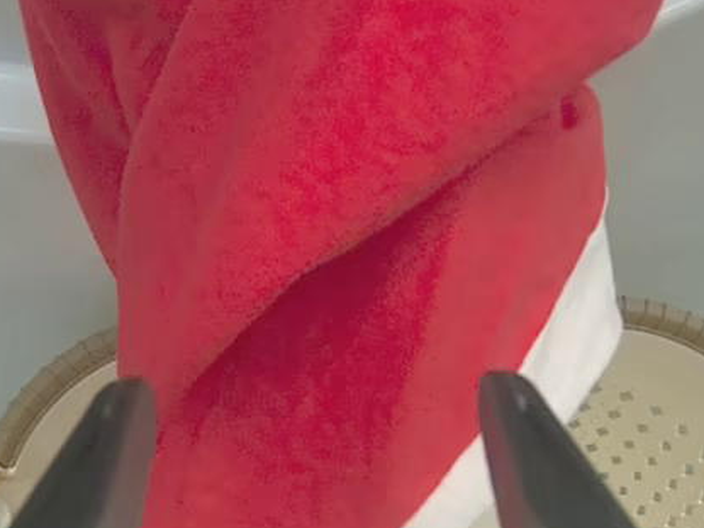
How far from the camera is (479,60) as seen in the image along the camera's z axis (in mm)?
150

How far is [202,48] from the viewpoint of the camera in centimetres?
14.5

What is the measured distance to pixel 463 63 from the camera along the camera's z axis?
149mm

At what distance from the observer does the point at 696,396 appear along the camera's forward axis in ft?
0.931
